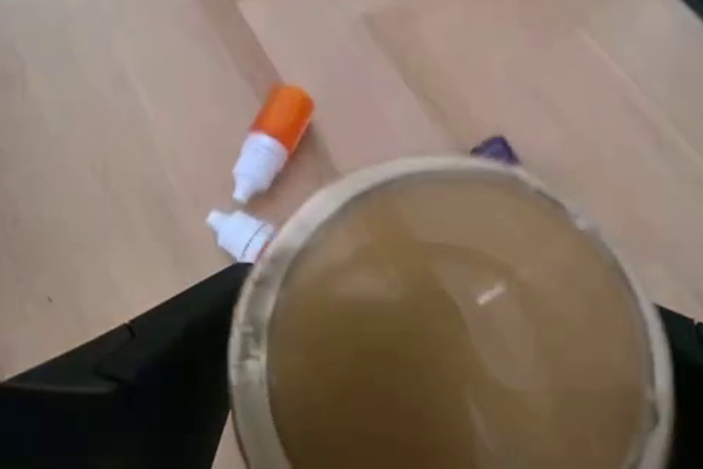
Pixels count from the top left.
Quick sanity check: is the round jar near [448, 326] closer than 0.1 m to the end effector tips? yes
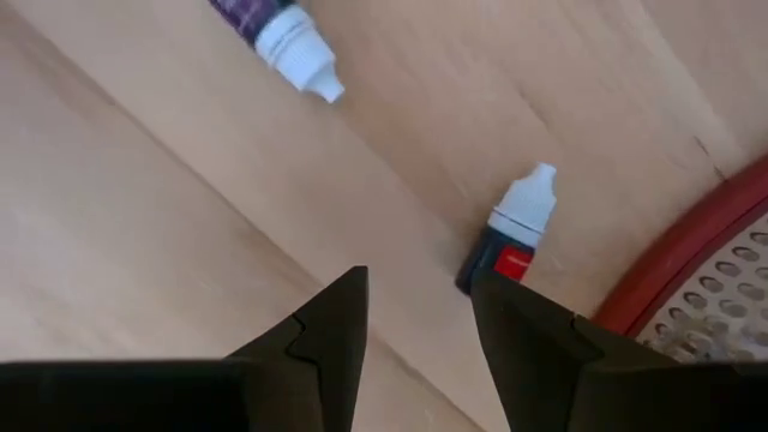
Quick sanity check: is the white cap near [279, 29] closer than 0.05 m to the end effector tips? no
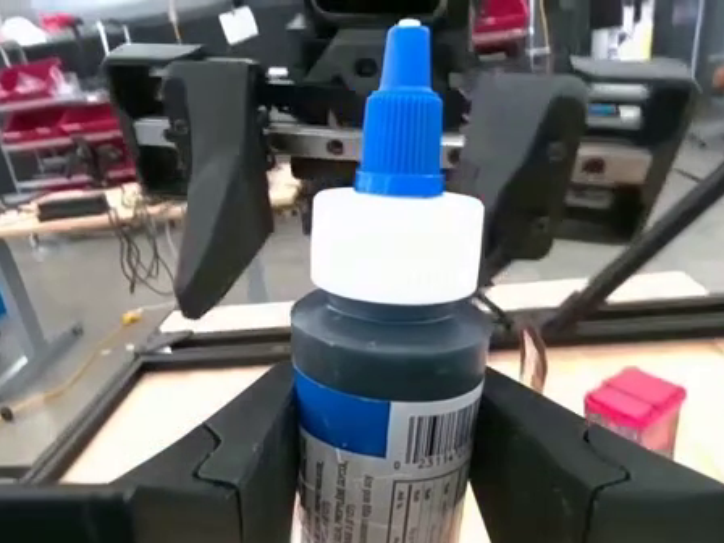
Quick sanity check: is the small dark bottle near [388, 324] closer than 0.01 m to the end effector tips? no
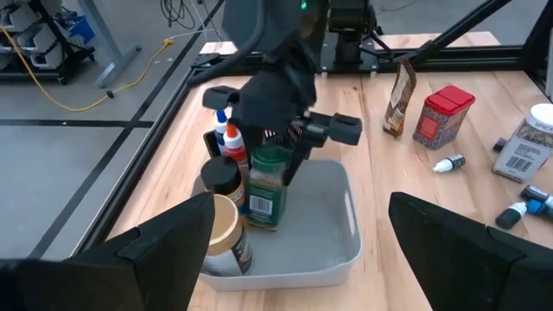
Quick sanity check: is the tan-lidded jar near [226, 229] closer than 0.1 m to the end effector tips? no
